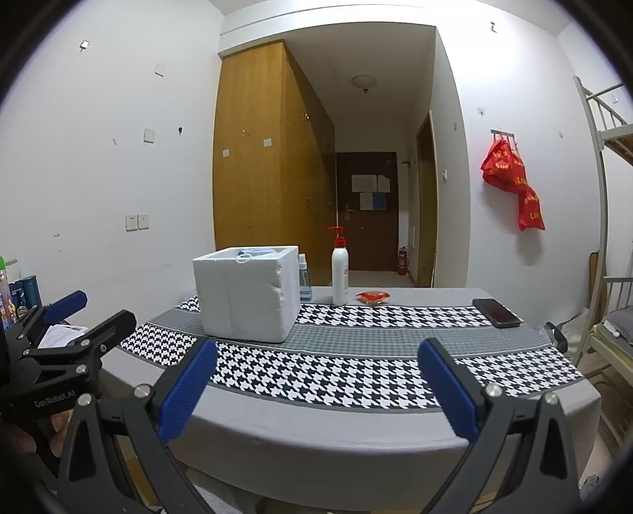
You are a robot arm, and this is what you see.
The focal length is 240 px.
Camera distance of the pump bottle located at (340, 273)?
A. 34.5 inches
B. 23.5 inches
B
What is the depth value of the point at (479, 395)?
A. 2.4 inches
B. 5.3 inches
A
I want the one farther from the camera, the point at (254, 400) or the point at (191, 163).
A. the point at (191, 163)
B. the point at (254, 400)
A
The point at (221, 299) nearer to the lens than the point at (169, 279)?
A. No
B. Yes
B
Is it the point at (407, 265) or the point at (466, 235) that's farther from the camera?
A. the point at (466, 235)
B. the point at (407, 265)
B
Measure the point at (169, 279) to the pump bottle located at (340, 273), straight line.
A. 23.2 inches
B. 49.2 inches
B
